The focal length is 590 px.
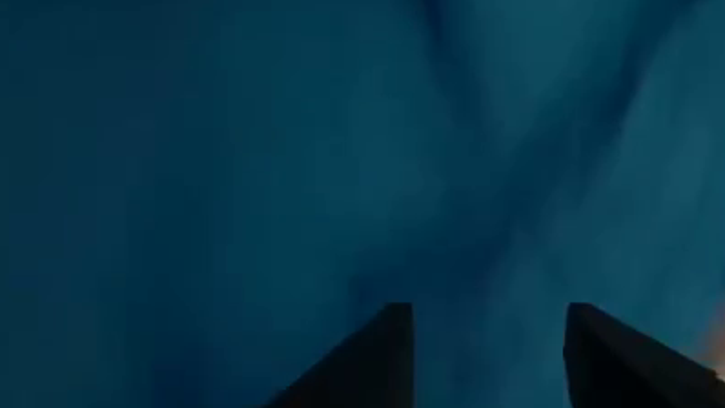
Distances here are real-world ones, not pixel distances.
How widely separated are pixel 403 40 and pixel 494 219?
0.053 meters

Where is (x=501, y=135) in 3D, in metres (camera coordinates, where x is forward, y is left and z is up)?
(0.160, -0.039, 0.019)

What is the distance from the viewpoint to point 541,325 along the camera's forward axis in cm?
16.2

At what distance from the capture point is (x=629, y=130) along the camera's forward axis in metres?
0.169

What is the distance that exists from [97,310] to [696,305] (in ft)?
0.552

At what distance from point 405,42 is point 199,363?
3.70 inches

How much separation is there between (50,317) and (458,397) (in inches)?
3.91

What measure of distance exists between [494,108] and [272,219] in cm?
6.6

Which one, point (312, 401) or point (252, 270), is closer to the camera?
point (312, 401)

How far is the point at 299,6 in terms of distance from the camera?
5.89 inches

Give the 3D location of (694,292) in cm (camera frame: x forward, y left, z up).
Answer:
(17.4, -10.6, -2.8)

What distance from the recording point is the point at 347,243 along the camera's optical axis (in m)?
0.151

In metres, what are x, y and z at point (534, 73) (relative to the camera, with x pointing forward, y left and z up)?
(0.162, -0.049, 0.037)

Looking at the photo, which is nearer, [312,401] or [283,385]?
[312,401]

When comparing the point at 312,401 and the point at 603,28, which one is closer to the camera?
the point at 312,401

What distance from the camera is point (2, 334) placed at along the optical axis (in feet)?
0.447

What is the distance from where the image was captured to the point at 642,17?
0.170 m

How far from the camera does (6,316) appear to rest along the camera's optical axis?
0.136 meters

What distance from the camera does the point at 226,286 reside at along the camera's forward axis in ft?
0.477

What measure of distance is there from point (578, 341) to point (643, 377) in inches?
0.89

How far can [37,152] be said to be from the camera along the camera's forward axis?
13.8cm
